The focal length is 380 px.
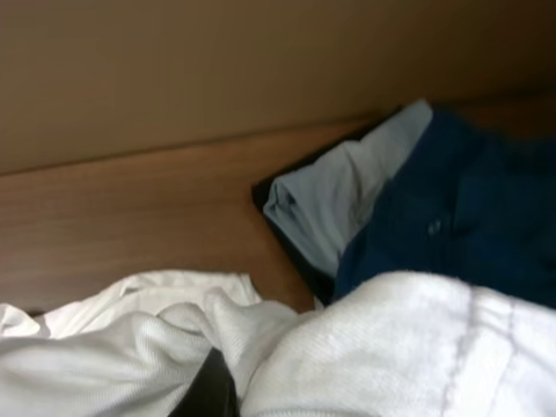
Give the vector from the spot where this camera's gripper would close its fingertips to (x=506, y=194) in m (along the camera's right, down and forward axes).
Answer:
(0.184, -0.046, 0.209)

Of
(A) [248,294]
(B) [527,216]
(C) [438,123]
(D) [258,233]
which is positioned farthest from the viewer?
(D) [258,233]

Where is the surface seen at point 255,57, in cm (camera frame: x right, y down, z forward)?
(-2.6, -17.1, 42.4)

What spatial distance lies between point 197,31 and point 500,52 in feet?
1.232

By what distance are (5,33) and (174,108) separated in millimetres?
191

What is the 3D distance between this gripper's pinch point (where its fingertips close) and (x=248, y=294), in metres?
0.346

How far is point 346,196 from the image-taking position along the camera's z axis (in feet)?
1.370

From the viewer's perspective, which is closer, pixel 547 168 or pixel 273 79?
pixel 547 168

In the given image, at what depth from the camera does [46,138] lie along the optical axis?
49.1cm

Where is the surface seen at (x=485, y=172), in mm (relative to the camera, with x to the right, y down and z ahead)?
(166, -29, 311)

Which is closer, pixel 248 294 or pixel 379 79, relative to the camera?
pixel 248 294

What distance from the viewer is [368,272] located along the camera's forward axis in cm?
35.0

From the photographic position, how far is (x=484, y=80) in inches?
20.79

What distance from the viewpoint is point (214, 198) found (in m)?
0.506

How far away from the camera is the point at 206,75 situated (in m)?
0.437

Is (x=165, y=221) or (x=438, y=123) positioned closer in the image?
(x=438, y=123)

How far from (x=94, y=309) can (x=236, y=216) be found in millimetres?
206

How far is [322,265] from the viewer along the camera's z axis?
405 mm

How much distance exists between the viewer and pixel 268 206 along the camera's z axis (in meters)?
0.451

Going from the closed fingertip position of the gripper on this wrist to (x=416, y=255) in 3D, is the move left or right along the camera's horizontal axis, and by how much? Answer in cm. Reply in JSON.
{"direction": "right", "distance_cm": 12.4}

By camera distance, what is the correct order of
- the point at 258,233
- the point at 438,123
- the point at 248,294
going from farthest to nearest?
the point at 258,233 > the point at 248,294 > the point at 438,123

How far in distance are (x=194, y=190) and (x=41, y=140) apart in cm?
22.1

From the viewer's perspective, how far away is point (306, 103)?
51.3 centimetres

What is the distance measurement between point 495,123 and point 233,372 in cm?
58.5

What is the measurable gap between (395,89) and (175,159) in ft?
1.055

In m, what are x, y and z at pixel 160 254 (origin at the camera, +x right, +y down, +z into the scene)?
(-0.150, 0.058, 0.470)

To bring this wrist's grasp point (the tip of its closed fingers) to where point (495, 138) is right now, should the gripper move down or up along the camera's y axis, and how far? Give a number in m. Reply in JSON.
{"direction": "up", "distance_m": 0.095}
